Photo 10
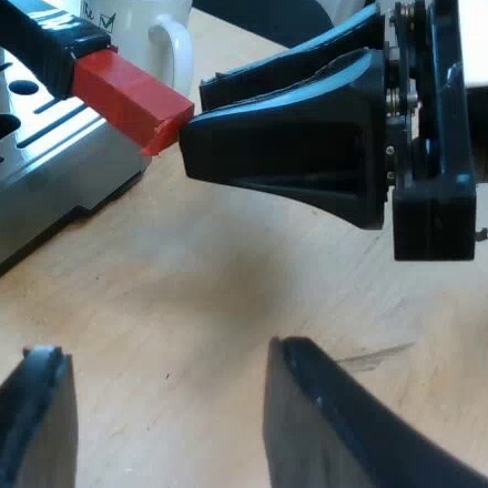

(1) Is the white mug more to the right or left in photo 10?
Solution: left
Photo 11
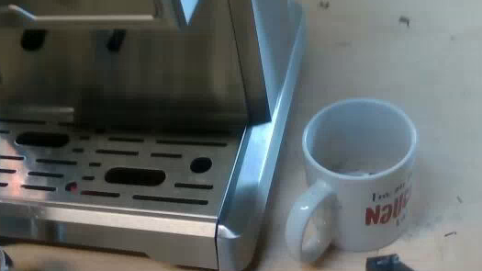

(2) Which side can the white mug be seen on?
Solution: right
